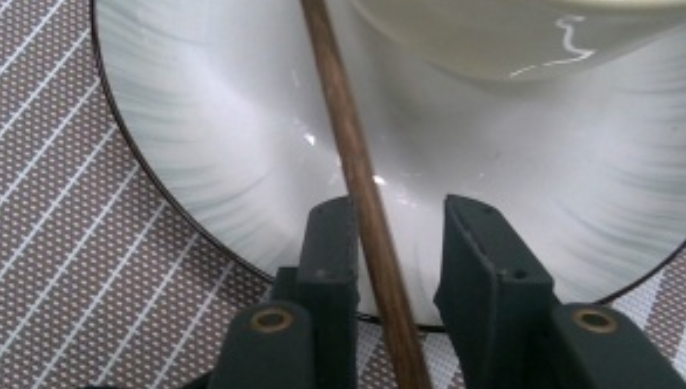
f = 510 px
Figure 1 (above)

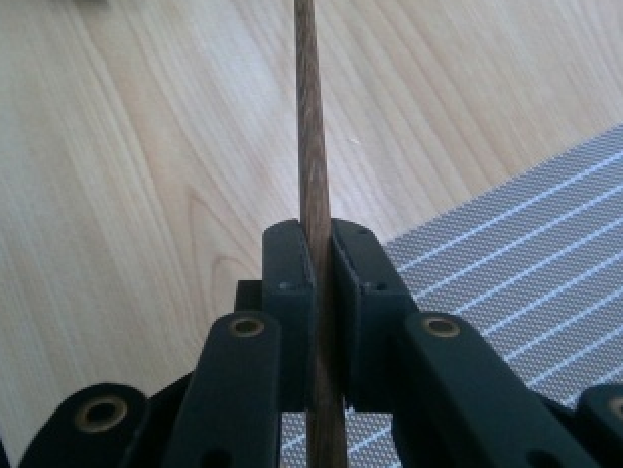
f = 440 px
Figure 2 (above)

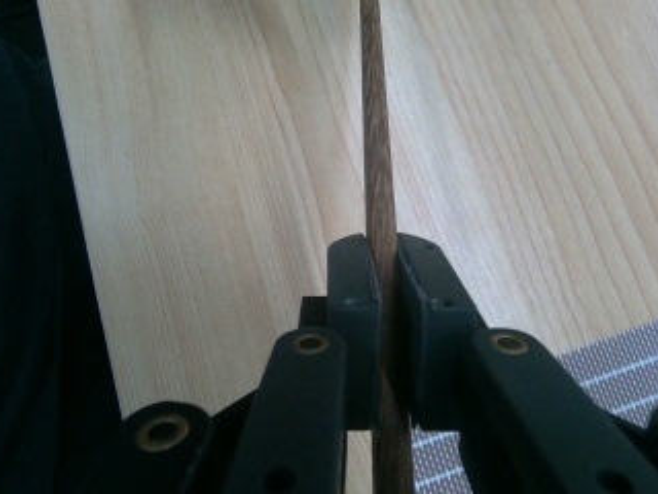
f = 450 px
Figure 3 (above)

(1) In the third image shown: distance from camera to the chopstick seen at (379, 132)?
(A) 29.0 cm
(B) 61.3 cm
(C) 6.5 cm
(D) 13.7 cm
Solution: D
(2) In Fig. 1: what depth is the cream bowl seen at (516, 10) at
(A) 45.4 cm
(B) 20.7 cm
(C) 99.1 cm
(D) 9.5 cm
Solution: D
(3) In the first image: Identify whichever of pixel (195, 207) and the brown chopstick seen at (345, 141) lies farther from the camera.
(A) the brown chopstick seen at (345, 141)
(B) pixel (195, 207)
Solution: A
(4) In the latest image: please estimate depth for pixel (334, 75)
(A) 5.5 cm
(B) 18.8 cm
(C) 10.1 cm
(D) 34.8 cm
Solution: B
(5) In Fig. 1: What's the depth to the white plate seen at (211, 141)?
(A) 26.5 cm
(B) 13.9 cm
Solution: B
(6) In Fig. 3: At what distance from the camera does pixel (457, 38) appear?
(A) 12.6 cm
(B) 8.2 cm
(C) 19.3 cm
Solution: C
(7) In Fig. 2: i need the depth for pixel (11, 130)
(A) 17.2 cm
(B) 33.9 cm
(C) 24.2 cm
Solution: A
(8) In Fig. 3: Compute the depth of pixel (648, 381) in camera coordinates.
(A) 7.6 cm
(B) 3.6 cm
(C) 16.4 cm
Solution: C
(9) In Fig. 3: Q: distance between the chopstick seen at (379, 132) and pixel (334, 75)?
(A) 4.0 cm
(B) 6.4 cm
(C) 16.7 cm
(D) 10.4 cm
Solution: B
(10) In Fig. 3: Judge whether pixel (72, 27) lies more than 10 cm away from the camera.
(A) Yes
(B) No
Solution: A
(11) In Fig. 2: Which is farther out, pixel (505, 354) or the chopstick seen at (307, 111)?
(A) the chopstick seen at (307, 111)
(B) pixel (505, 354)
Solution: B
